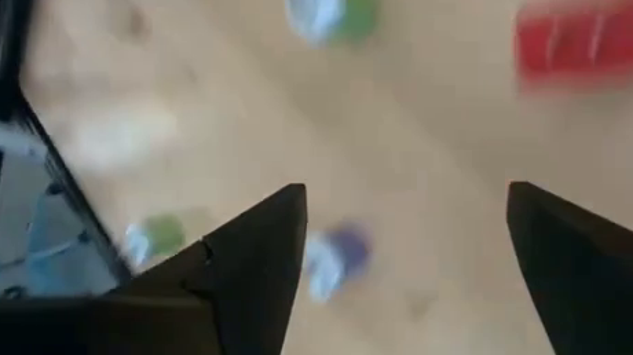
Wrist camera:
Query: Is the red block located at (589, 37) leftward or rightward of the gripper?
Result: Right, as far as I can tell.
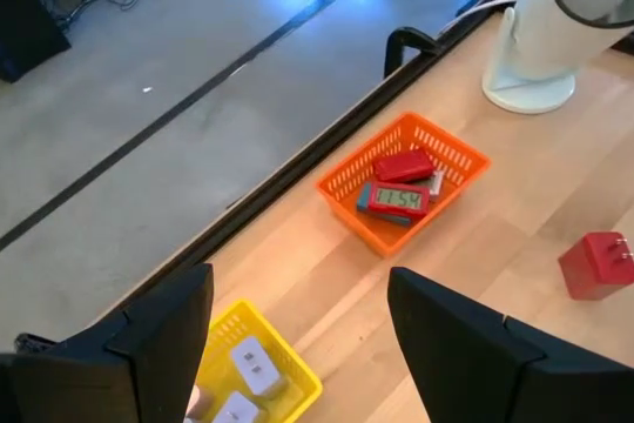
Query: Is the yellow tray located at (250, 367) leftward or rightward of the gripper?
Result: Left, as far as I can tell.
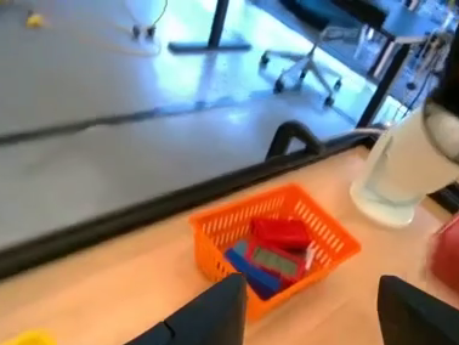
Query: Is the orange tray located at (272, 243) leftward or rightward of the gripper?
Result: Left, as far as I can tell.
